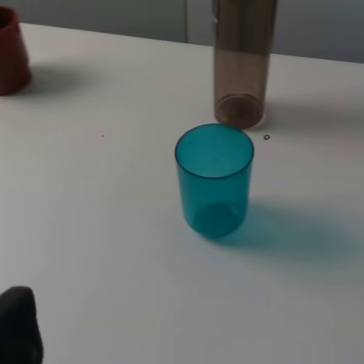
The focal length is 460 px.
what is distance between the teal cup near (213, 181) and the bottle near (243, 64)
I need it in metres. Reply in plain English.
The teal cup near (213, 181) and the bottle near (243, 64) are 0.187 m apart.
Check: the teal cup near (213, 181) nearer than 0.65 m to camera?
Yes.
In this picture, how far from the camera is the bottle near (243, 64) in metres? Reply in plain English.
From where the picture was taken, the bottle near (243, 64) is about 0.509 m away.
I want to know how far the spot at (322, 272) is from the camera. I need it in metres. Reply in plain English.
The camera sees the spot at (322, 272) at a depth of 0.420 m.
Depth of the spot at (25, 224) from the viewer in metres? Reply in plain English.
The camera sees the spot at (25, 224) at a depth of 0.473 m.
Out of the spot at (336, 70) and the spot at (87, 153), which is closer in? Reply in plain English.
Looking at the spot at (336, 70) and the spot at (87, 153), the camera sits closer to the spot at (87, 153).
